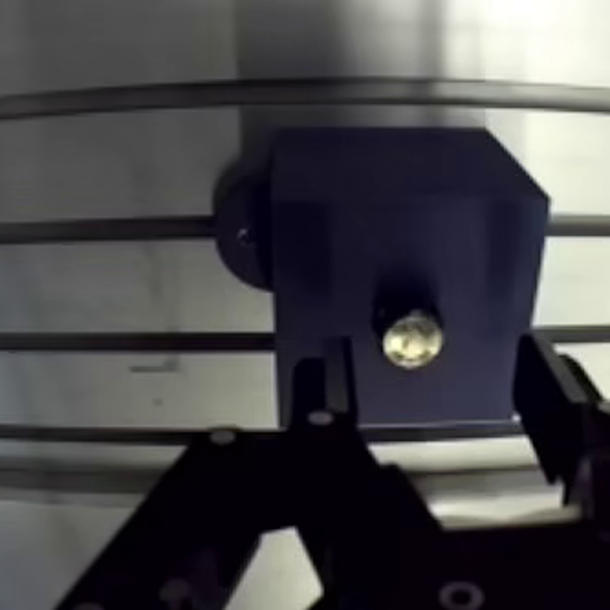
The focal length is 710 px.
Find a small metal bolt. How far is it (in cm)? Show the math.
Pixel: (413, 339)
Endpoints: (392, 362), (434, 319)
Size in pixels = sqrt((434 - 392)^2 + (362 - 319)^2) = 60 px
Actual size ≈ 1.6 cm
Depth = focal length * actual size / size in pixels = 710 * 1.6 / 60 = 18.9 cm
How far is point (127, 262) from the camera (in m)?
0.262
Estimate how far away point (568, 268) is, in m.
0.267
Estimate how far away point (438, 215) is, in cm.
18.0
